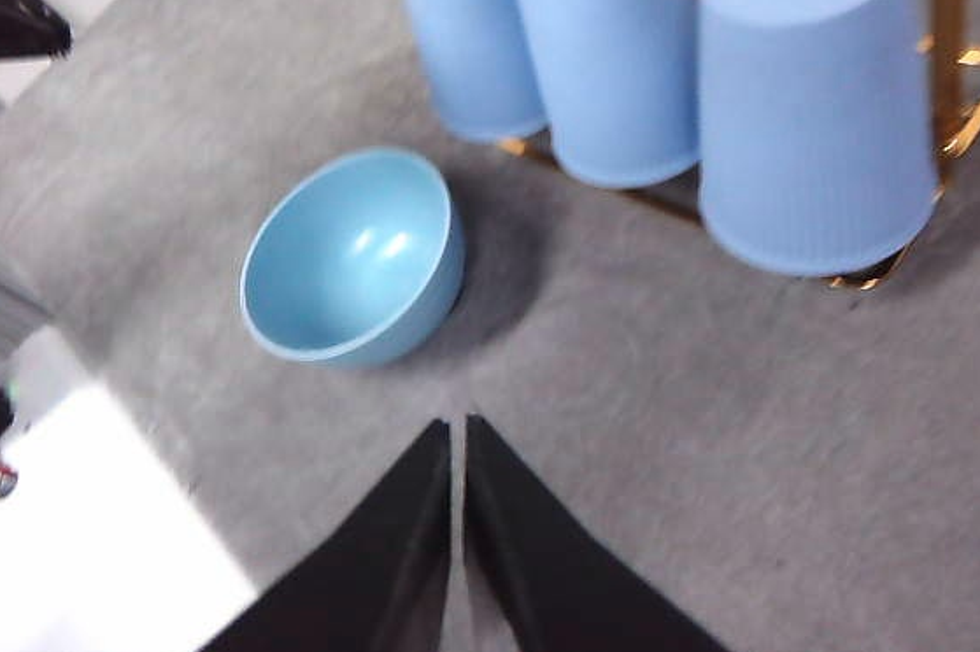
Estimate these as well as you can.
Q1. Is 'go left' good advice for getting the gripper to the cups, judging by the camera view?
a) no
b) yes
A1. a

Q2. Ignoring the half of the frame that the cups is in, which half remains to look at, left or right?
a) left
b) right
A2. a

